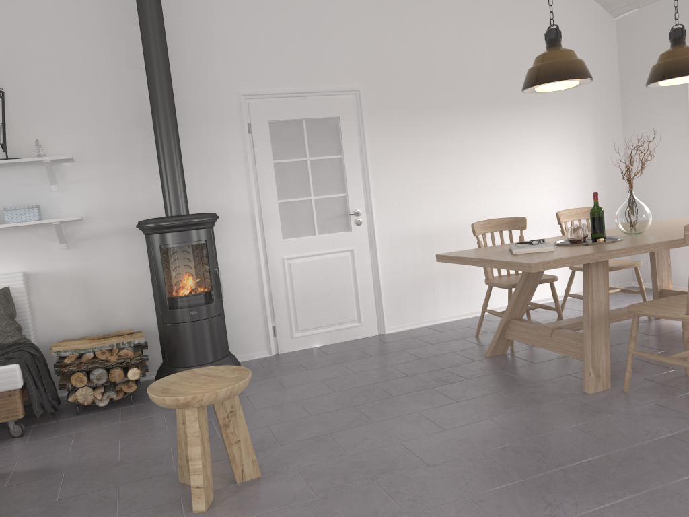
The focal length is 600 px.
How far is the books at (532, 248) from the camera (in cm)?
357.9
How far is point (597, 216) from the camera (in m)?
3.660
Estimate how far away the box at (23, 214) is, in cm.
402.1
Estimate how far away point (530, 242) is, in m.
3.561
